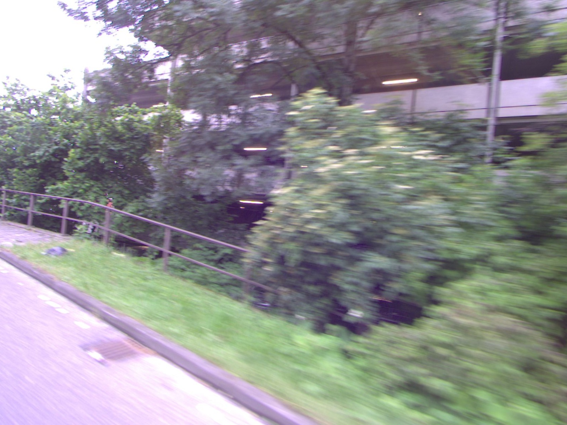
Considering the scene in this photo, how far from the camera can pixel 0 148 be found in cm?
1212

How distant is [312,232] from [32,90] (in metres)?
12.7

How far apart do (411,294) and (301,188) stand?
2192 mm

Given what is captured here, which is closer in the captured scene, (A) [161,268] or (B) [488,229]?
(B) [488,229]

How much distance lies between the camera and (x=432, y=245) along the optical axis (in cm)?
472

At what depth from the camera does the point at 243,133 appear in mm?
8222

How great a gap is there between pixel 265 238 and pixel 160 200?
475cm

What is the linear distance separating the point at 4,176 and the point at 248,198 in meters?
10.3

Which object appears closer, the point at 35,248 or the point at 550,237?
the point at 550,237

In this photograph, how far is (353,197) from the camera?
16.9ft

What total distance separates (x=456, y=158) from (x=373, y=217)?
303cm

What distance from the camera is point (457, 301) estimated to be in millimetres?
3754

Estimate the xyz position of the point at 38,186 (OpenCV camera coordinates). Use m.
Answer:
(-8.58, -0.88, 12.36)

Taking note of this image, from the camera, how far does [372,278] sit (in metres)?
4.96

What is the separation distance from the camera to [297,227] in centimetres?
492

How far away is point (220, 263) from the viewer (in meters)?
10.1

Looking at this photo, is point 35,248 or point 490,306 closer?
point 490,306

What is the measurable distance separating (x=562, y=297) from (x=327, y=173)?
10.5 ft

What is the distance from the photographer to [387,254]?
4.73 metres

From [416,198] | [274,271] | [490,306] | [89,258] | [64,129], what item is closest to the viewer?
[490,306]

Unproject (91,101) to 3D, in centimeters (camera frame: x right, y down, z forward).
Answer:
(-473, -262, 873)

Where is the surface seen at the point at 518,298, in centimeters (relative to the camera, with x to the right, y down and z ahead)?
(255, 90, 373)

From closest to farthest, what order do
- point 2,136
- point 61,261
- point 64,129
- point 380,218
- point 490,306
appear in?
point 490,306
point 380,218
point 61,261
point 64,129
point 2,136
